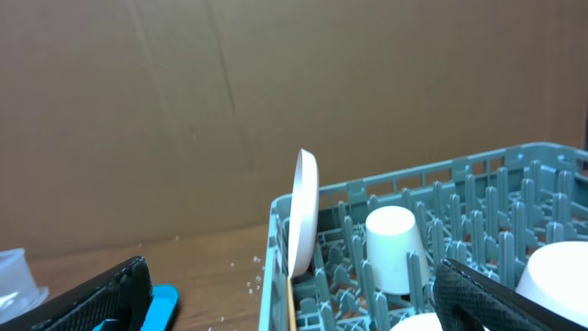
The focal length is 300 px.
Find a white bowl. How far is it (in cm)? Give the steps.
Location: (305, 189)
Opposite edges: (299, 275), (308, 152)
Apparent size = √((308 − 299)² + (275 − 152)²) = 123 px
Real size ≈ 16.1 cm
Depth = focal length × real size / apparent size = 300 × 16.1 / 123 = 39.3 cm
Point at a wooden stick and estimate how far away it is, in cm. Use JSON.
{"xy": [288, 290], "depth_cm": 37.7}
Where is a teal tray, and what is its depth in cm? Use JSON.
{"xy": [497, 201], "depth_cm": 50.2}
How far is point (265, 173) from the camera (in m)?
0.640
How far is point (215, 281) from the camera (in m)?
0.511
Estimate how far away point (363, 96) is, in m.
0.579
